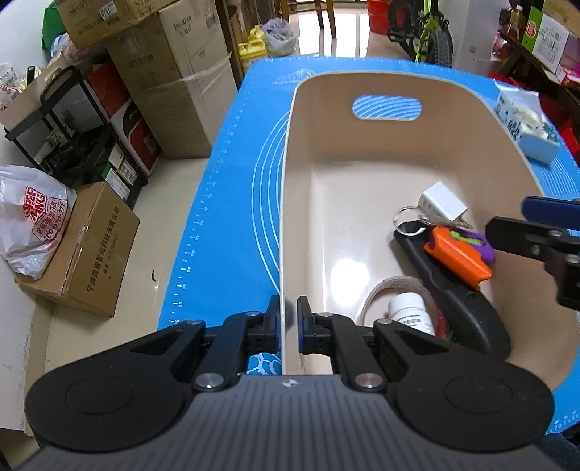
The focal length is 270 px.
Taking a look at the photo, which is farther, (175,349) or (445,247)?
(445,247)

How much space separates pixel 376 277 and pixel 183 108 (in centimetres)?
85.2

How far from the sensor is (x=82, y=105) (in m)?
0.620

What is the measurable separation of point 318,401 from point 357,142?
0.290 meters

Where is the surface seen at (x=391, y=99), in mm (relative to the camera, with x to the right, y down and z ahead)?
(164, -224, 379)

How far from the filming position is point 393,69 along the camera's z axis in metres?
0.427

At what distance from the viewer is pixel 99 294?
0.661m

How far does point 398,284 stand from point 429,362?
0.178 metres

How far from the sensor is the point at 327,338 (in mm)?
92

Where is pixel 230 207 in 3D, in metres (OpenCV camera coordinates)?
(-0.070, -0.034, 0.305)

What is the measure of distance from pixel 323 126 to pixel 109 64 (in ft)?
2.822

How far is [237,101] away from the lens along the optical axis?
1.361 ft

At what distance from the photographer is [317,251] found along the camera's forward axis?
258mm

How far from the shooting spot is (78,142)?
679 mm

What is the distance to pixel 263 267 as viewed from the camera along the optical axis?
264 mm

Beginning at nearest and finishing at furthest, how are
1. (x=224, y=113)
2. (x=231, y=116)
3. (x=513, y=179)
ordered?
1. (x=513, y=179)
2. (x=231, y=116)
3. (x=224, y=113)

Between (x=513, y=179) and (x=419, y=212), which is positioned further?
(x=419, y=212)

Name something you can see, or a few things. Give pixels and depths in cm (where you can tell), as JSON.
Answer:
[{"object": "beige bin", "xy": [363, 152], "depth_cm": 30.2}, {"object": "tape roll", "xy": [383, 286], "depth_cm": 22.7}, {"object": "blue mat", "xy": [232, 203], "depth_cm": 30.7}, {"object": "white charger", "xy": [443, 204], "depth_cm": 24.7}, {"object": "black rack", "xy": [76, 127], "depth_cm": 70.1}, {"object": "plastic bag", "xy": [34, 217]}]
